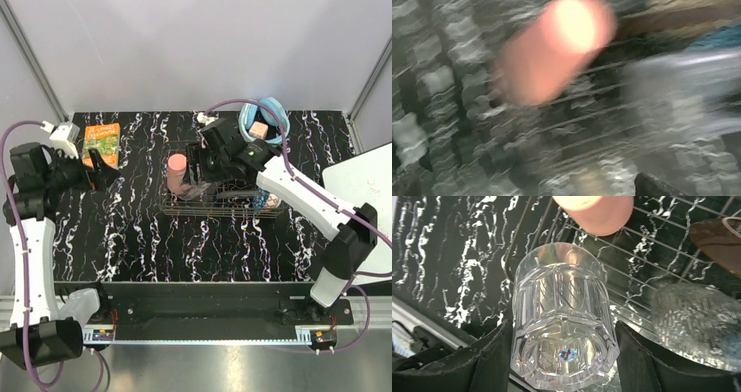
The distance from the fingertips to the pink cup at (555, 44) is 228 millimetres.
